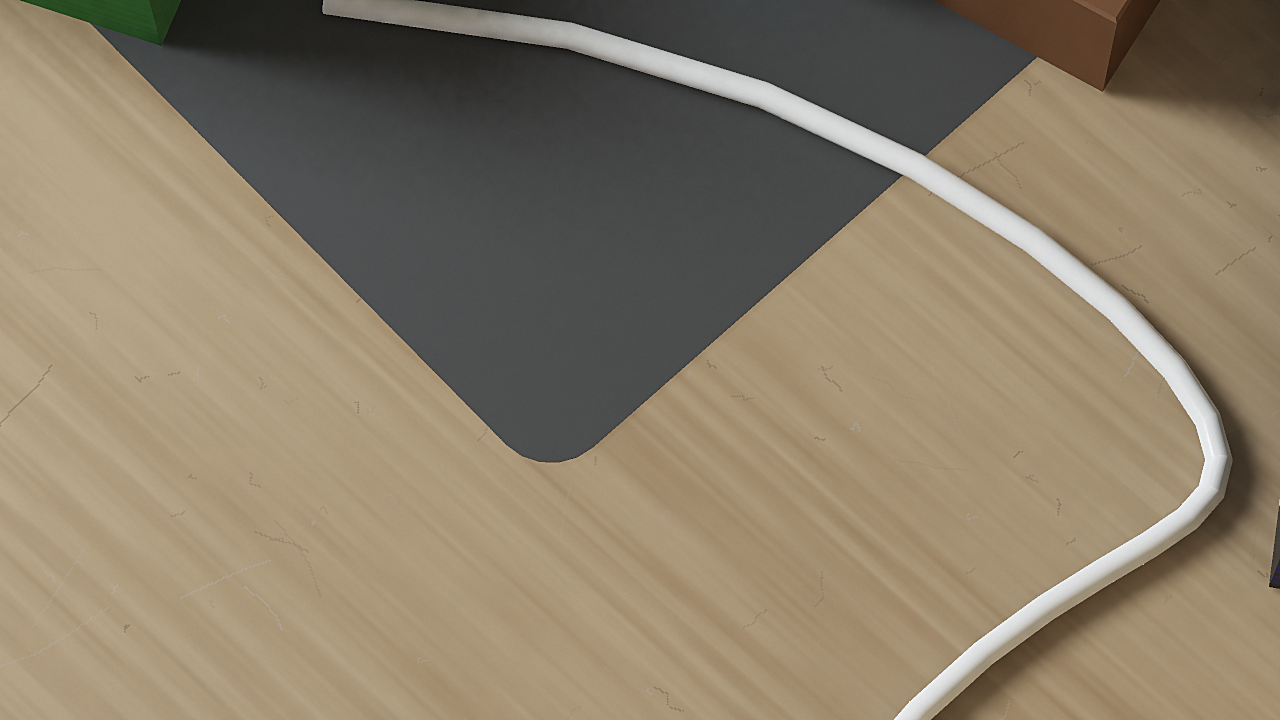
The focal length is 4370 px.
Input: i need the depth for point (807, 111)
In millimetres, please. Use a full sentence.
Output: Relative to the camera, point (807, 111) sits at a depth of 973mm.
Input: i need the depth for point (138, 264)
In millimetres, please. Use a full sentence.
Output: Relative to the camera, point (138, 264) sits at a depth of 968mm.
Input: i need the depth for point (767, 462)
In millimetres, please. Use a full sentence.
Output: Relative to the camera, point (767, 462) sits at a depth of 949mm.
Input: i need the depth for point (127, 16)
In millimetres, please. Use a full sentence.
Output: Relative to the camera, point (127, 16) sits at a depth of 978mm.
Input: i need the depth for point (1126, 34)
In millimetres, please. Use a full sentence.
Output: Relative to the camera, point (1126, 34) sits at a depth of 967mm.
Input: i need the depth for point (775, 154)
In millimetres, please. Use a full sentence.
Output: Relative to the camera, point (775, 154) sits at a depth of 975mm.
